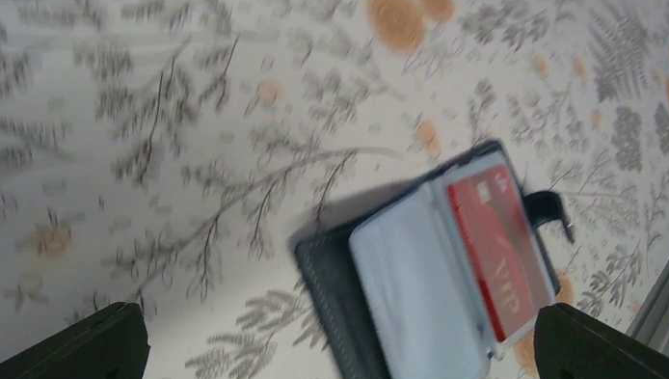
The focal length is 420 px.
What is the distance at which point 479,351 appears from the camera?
20.6cm

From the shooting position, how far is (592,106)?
1.094 ft

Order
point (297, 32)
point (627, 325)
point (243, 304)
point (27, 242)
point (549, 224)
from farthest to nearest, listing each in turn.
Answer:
1. point (627, 325)
2. point (549, 224)
3. point (297, 32)
4. point (243, 304)
5. point (27, 242)

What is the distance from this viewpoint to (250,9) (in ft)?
0.59

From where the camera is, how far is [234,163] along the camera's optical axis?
0.547 ft

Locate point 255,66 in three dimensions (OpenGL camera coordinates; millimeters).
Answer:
(-34, 53, -178)

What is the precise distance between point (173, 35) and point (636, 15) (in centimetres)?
46.3

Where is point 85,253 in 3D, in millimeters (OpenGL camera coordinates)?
(-81, -21, -135)

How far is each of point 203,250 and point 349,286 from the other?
2.52 inches

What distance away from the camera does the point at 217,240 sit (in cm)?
15.9

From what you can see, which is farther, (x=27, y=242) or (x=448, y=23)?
(x=448, y=23)

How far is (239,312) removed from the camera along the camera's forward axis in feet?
0.52

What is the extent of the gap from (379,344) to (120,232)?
0.379ft

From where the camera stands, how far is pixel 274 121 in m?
0.18

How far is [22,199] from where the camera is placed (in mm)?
128

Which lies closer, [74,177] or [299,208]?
[74,177]

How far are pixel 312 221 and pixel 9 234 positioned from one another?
0.11 meters
